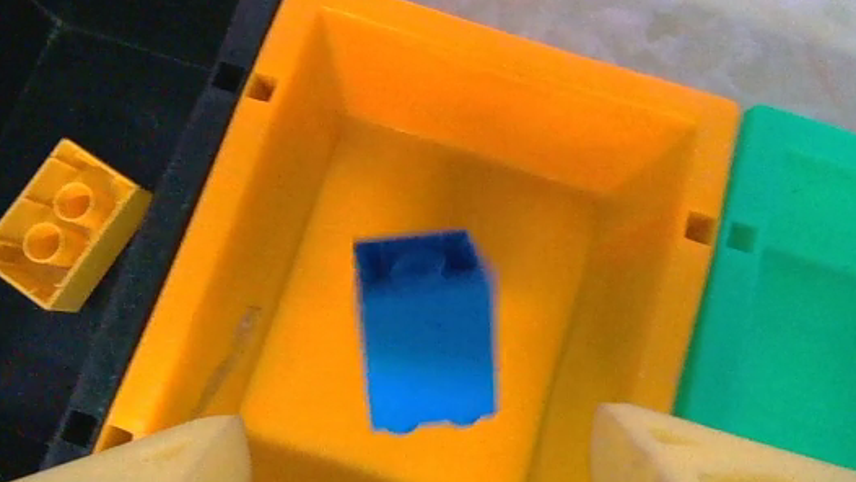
**Question:** Would a straight approach by the gripper miss the blue lego at pixel 425,284 by more than 30 mm?
[A] Yes
[B] No
**Answer:** B

**Question:** Hey, how would you shift the blue lego at pixel 425,284 so it ends up where the orange container at pixel 393,116 is? Use the camera's left/right, up/down and forward/back.
[A] left: 9 mm / down: 48 mm / forward: 65 mm
[B] left: 9 mm / up: 48 mm / forward: 65 mm
**Answer:** B

